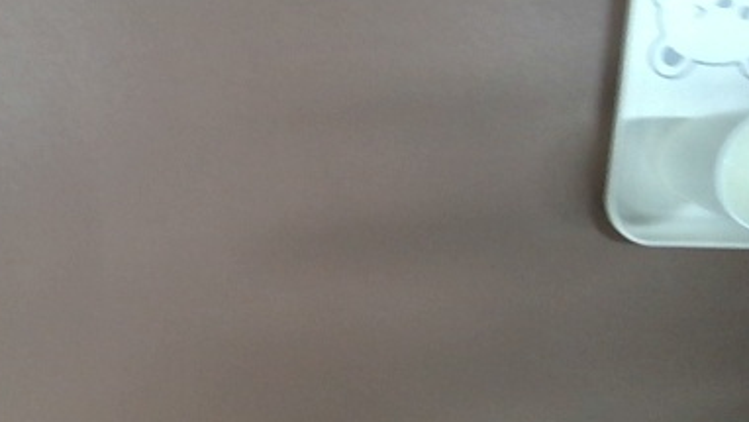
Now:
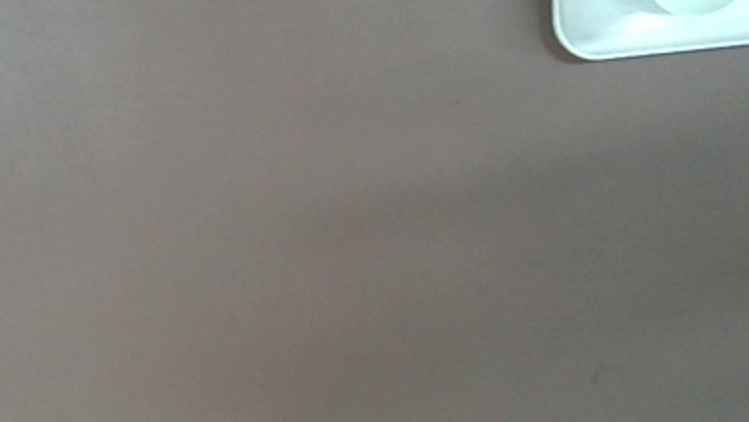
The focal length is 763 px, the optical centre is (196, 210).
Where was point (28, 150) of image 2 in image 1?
[31, 256]
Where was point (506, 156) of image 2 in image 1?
[538, 328]
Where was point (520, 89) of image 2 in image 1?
[561, 261]
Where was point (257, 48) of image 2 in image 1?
[292, 183]
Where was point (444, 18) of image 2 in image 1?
[492, 178]
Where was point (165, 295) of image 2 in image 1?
out of view
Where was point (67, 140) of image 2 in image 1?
[75, 252]
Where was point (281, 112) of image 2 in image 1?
[307, 253]
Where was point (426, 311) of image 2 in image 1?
out of view
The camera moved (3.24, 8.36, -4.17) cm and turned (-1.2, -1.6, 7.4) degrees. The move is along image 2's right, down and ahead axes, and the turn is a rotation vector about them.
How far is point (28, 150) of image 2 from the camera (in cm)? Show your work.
Match in image 1: (31, 256)
Lens distortion: small
Corrected for the turn = (31, 256) rotated by (1.2, 1.6, -7.4) degrees = (60, 259)
Parallax in y = 259 - 150 = 109 px
Pixels from centre = 259 - 210 = 49 px
Depth = (focal length · move down - pixels from centre · move ahead) / parallax = (763 · 8.36 - 49 · (-4.17)) / 109 = (6378.68 - (-204.33)) / 109 = 6583.01 / 109 = 60.4 cm
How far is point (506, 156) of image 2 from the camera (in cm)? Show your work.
Match in image 1: (538, 328)
Lens distortion: small
Corrected for the turn = (538, 328) rotated by (1.2, 1.6, -7.4) degrees = (575, 266)
Parallax in y = 266 - 156 = 110 px
Pixels from centre = 266 - 210 = 56 px
Depth = (focal length · move down - pixels from centre · move ahead) / parallax = (763 · 8.36 - 56 · (-4.17)) / 110 = (6378.68 - (-233.52)) / 110 = 6612.2 / 110 = 60.1 cm
